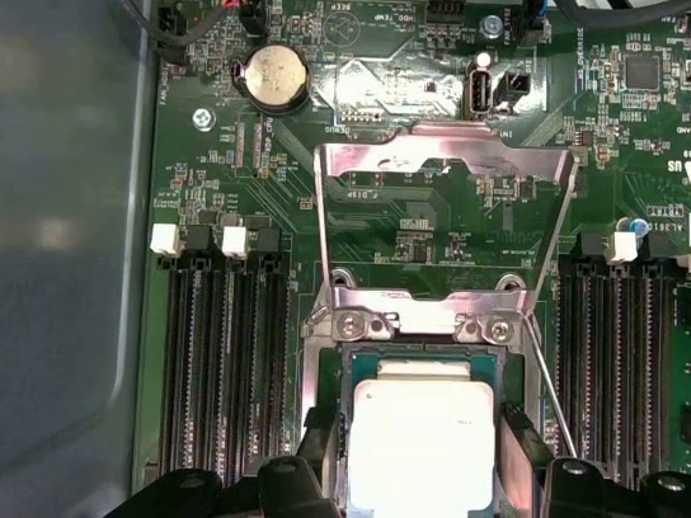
| width (the chip at (640, 67)) (centimetres) | 1.1 |
| Euclidean distance the green motherboard at (612, 98) to the chip at (640, 67) (centimetres) | 1.4 |
